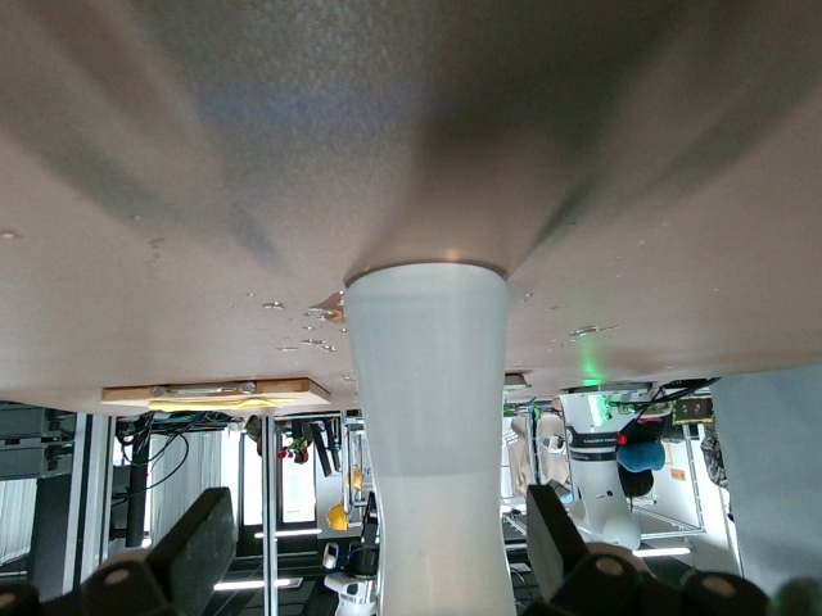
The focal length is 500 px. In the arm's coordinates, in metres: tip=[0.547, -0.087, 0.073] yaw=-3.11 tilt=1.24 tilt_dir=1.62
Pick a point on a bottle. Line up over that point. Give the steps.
Bottle: at (424, 384)
Spot straight below the gripper: (373, 256)
Error right in the image: about 0.017 m
Error up in the image: about -0.012 m
Image right, in the arm's axes = (cos(yaw), sin(yaw)) = (cos(-3.11), sin(-3.11)) = (-1.000, -0.032)
Image up, in the arm's axes = (-sin(yaw), cos(yaw)) = (0.032, -1.000)
Move = error right * image right + error up * image up = 0.017 * (-1.000, -0.032) + (-0.012) * (0.032, -1.000) = (-0.017, 0.011) m
New position = tip + move = (0.547, -0.087) + (-0.017, 0.011) = (0.530, -0.076) m
Length of the move = sqrt((-0.017)^2 + 0.011^2) = 0.02025 m
Lined up before moving (within 0.02 m)? 0.02025 >= 0.02, so no
